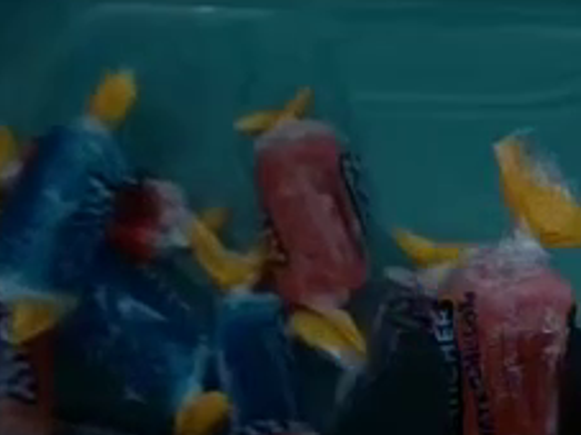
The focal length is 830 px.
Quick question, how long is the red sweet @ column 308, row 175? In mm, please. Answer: Maybe 34 millimetres.
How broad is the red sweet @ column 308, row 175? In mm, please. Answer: Around 18 millimetres across.
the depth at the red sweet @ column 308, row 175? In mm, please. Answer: 155 millimetres from the camera.
